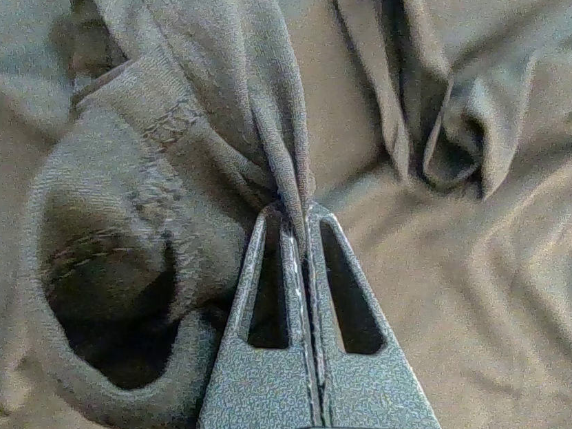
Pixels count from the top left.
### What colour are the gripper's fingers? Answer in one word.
Grey

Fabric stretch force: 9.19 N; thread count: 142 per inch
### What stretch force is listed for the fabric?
The fabric's listed stretch force is 9.19 N.

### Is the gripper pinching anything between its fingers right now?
Yes, a fold of fabric.

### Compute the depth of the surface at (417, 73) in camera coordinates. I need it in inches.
8.7

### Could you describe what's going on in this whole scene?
A two-fingered gripper with slots cut through its fingers is pinching a fold of brownish-grey fabric. The cloth is crumpled and fills most of the view, with a stitched, open-ended part on the left and loose folds on the right.

